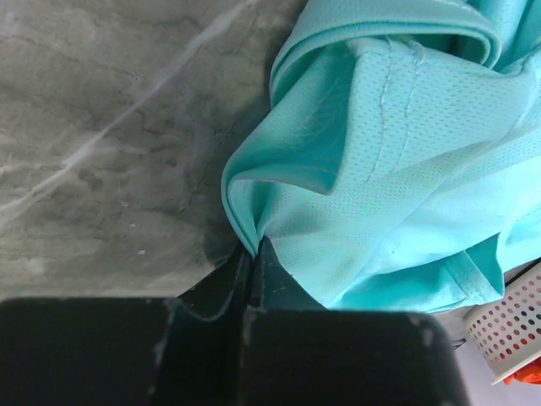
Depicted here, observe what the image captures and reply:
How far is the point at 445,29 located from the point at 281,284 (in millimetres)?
79

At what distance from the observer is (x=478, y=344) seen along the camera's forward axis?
1.565ft

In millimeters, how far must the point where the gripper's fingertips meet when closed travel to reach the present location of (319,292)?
51

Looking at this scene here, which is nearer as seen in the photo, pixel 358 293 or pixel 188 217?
pixel 188 217

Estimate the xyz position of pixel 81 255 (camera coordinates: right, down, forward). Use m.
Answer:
(-0.067, 0.018, 0.117)

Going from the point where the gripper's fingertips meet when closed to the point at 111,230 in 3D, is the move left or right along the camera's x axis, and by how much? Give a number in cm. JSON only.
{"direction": "left", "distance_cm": 4.9}

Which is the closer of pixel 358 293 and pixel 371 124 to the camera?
pixel 371 124

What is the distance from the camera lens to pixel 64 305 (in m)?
0.034

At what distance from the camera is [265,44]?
94mm

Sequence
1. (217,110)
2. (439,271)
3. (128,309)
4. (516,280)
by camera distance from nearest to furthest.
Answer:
1. (128,309)
2. (217,110)
3. (439,271)
4. (516,280)

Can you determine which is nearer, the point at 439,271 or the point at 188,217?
the point at 188,217

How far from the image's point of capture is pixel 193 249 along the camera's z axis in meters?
0.140

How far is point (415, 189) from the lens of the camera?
12.5 centimetres

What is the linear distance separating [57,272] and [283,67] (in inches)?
4.13

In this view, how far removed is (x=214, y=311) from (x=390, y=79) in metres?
0.070

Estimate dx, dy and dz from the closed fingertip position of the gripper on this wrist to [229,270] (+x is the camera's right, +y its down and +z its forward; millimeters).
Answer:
(-6, 2, -49)

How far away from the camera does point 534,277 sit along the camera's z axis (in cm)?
44.1

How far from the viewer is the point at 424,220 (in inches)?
6.07

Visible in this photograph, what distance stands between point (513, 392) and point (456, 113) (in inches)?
30.72

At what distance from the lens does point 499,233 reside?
0.574 feet

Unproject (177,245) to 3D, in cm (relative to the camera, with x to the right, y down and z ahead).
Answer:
(-3.7, 1.6, 13.4)

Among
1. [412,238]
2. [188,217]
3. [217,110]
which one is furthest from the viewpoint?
[412,238]

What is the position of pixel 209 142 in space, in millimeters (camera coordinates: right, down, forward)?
(-20, -20, 108)

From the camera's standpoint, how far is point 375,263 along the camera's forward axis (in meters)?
0.176

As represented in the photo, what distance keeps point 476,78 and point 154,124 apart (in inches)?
3.55

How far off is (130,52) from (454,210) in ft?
0.468

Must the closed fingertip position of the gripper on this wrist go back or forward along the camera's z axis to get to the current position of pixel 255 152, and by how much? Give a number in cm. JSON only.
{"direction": "back", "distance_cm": 4.3}
